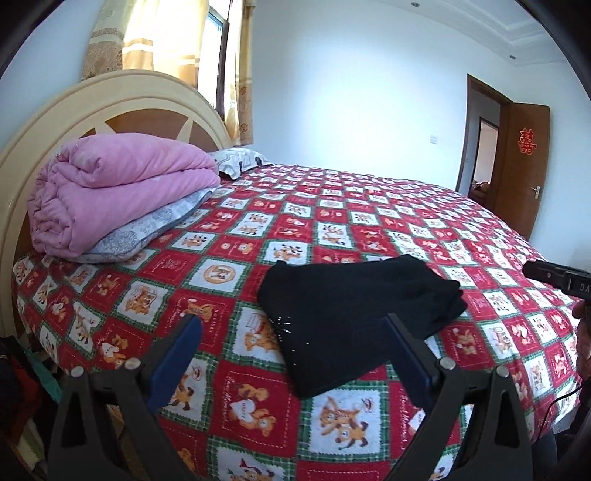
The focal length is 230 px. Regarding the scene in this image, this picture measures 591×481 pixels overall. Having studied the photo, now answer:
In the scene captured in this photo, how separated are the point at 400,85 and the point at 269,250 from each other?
2.489 metres

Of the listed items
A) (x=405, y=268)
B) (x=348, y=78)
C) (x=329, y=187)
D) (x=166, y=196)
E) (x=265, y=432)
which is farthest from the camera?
(x=348, y=78)

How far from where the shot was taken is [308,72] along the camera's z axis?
177.1 cm

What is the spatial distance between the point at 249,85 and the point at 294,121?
715mm

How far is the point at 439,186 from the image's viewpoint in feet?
4.476

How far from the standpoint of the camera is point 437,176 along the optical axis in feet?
6.903

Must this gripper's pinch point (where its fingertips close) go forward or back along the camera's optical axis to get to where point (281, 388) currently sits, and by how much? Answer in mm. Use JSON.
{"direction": "forward", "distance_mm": 75}

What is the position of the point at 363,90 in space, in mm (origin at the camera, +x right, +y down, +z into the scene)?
(774, -1674, 1796)

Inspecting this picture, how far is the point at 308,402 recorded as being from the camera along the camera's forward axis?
19.4cm

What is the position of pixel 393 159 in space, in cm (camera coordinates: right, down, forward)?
(113.6, -100.9, 212.0)

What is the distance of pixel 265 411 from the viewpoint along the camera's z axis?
186 millimetres

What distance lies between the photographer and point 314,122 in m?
2.050

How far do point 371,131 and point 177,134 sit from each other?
75.02 inches

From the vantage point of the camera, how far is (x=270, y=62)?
5.711ft

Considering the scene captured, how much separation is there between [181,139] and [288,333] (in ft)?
3.819

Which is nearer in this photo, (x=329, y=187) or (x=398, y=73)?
(x=329, y=187)

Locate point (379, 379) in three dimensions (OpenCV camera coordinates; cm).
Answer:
(10.1, 14.1, 21.0)

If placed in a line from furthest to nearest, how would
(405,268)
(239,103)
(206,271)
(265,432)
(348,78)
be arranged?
(348,78)
(239,103)
(206,271)
(405,268)
(265,432)

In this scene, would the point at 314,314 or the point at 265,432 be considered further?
the point at 314,314

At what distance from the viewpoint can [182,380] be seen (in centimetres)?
20.3

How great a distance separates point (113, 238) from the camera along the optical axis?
0.316 meters

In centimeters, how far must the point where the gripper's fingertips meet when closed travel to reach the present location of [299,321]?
12.4

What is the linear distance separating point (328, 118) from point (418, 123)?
3.320 feet

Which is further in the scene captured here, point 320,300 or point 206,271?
point 206,271

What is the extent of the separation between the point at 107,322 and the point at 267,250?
0.307 metres

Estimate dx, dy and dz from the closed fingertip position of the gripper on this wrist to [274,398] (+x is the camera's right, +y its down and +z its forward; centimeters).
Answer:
(-1.4, 11.4, 6.7)

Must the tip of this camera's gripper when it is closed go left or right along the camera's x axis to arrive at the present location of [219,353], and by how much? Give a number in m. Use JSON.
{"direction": "left", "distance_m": 0.079}
